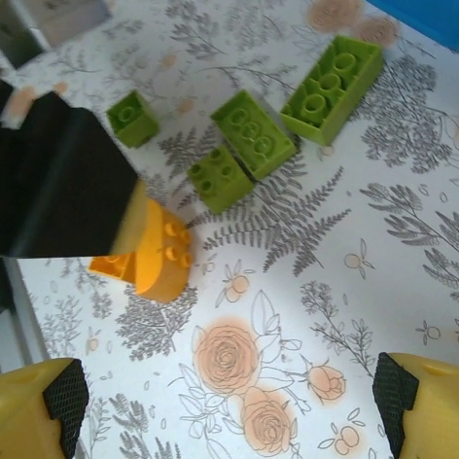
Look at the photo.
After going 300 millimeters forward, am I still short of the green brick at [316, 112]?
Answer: No
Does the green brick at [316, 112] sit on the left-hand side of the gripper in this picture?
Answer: No
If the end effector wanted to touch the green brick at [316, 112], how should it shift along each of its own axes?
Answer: 54 millimeters right, 39 millimeters up and 165 millimeters forward
